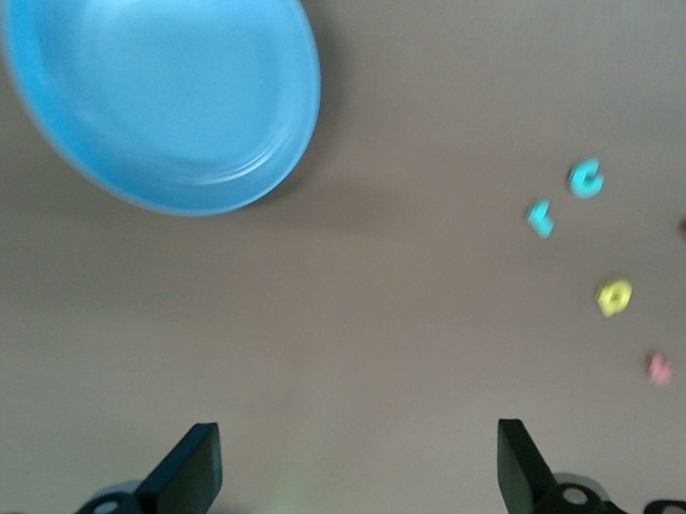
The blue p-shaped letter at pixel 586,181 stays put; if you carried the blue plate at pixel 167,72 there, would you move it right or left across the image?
right
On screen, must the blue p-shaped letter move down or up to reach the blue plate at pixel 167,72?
up
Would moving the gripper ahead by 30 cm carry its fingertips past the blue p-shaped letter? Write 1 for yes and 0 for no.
1
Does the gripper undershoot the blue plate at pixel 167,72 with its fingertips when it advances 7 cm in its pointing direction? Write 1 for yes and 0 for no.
1
